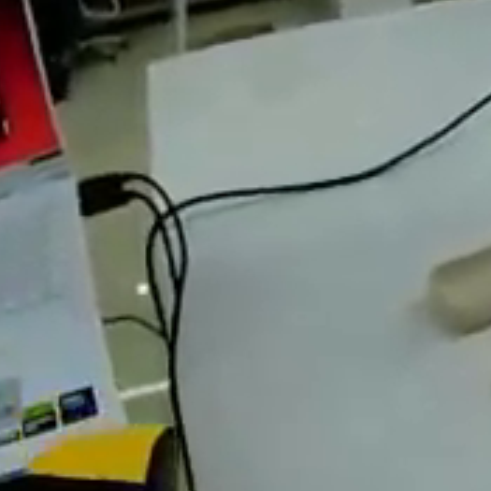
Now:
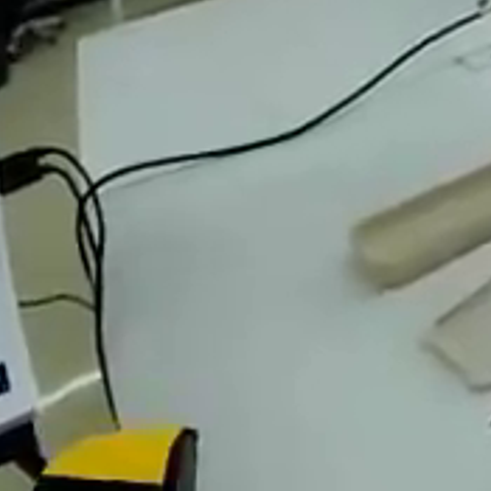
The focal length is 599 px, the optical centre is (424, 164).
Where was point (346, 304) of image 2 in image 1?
[422, 346]
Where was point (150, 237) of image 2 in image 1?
[227, 267]
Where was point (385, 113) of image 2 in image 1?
[462, 159]
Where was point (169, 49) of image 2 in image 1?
[242, 80]
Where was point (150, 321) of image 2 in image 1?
[224, 350]
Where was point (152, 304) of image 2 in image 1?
[227, 333]
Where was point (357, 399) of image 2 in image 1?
[432, 439]
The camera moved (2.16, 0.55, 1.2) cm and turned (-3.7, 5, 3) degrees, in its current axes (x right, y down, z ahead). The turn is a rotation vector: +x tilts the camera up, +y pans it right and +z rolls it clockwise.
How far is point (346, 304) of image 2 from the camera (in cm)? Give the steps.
Same point in image 1: (422, 346)
Lens distortion: too large to triangulate
Estimated depth ≈ 37.8 cm
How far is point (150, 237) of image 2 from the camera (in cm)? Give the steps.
Same point in image 1: (227, 267)
Lens distortion: too large to triangulate
Estimated depth ≈ 45.7 cm
